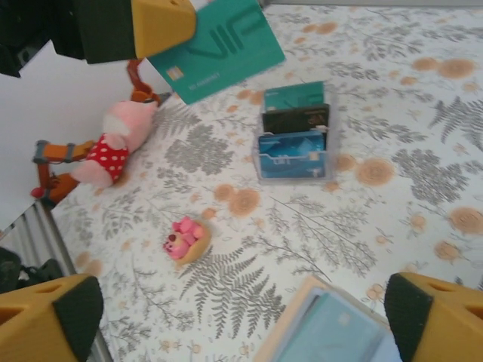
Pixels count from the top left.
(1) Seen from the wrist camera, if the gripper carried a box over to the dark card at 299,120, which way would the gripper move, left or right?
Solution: right
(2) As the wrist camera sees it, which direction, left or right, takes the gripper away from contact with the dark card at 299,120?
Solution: left
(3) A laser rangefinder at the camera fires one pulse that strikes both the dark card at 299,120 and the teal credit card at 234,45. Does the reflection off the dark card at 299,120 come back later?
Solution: yes
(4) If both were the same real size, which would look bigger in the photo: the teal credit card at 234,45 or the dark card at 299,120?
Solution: the teal credit card
